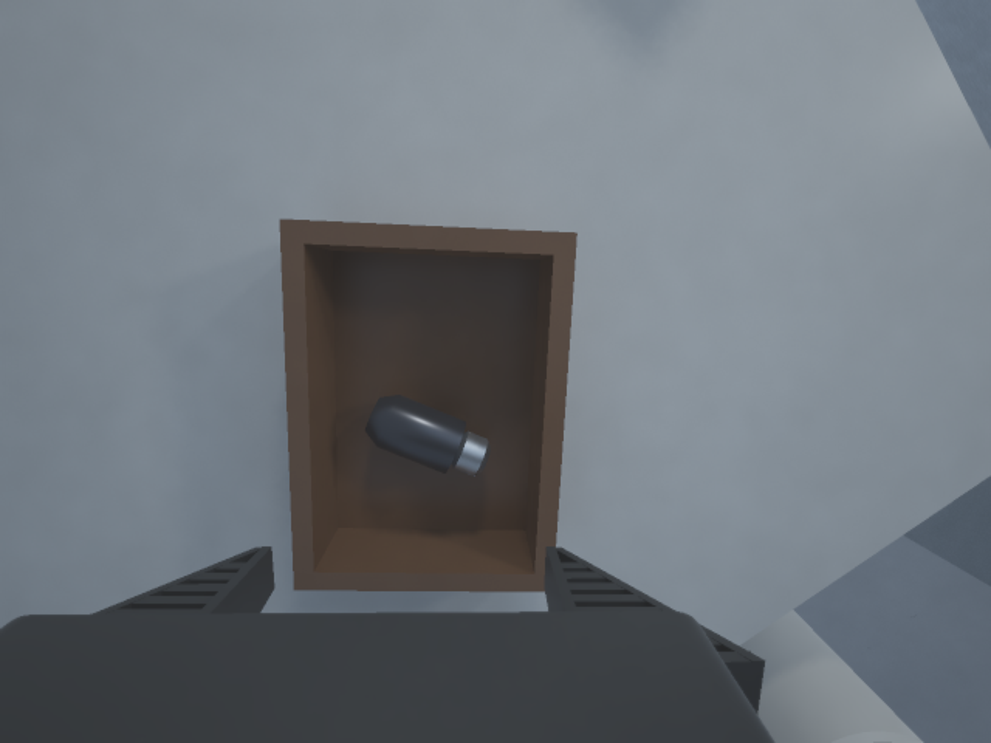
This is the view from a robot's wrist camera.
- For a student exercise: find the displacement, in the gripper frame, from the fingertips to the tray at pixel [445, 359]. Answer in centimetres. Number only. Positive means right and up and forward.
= [0.4, 4.1, 9.1]
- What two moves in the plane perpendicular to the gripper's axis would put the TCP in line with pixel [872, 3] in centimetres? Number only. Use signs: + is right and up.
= [17.8, 18.5]
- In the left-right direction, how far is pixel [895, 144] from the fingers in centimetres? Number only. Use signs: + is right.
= 19.6
